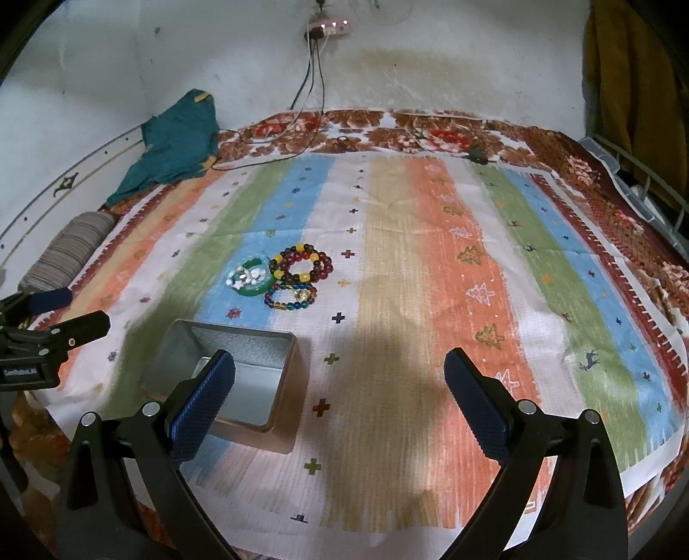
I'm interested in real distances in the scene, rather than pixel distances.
Estimate the distance that separates the spot at (510, 233) and the spot at (156, 155). Tell me briefly.
approx 1.123 metres
Depth comparison between the spot at (259, 146) and the spot at (314, 446): which is farther? Answer in a sentence.
It's the spot at (259, 146).
Find how much deeper the spot at (156, 155) is than the spot at (510, 233) in this image. Tell me briefly.
Estimated 0.308 metres.
Is the distance from the camera to the spot at (220, 212) smaller than the distance from the camera to the spot at (333, 325)? (Y/N)
N.
Where along the depth axis is the spot at (349, 397), counting from the camera? Tell me briefly.
Close to 0.235 metres.
